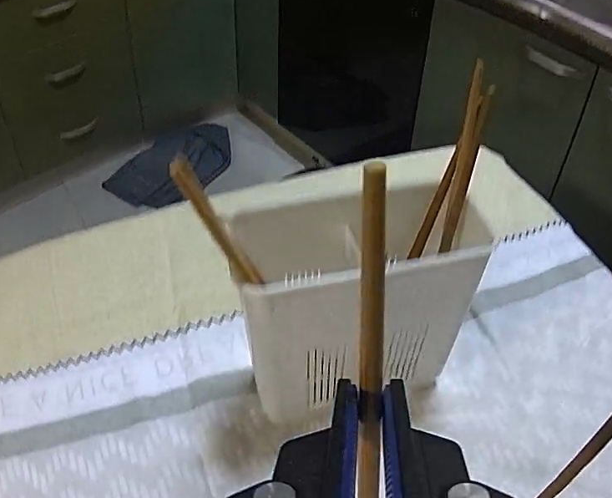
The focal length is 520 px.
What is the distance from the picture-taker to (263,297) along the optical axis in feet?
0.801

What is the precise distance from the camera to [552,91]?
34.05 inches

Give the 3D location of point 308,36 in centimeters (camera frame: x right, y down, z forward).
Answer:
(-0.4, -62.5, 142.7)

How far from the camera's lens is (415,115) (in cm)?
122.3

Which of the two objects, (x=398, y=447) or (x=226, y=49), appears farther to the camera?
(x=226, y=49)

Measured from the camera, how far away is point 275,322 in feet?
0.851

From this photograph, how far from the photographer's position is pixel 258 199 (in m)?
0.528

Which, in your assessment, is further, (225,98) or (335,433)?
(225,98)

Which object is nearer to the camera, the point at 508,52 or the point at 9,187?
the point at 508,52

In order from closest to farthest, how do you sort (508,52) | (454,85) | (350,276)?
(350,276)
(508,52)
(454,85)

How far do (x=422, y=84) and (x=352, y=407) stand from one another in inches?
45.43

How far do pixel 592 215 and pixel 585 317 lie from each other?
0.586m

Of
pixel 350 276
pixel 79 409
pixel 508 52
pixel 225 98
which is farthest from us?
pixel 225 98

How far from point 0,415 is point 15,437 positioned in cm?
2.7

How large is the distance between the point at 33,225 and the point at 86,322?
136.6cm

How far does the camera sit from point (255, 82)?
5.957 ft

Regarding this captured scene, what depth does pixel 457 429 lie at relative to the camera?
0.349m

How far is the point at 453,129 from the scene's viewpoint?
1133 mm

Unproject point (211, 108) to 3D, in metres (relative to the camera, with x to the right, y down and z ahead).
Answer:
(-0.374, -0.546, 1.935)

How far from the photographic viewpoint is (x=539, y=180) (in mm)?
982

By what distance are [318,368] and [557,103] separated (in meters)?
0.807

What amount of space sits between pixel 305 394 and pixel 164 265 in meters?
0.207

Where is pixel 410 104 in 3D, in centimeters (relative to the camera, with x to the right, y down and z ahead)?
(25.2, -35.8, 121.9)
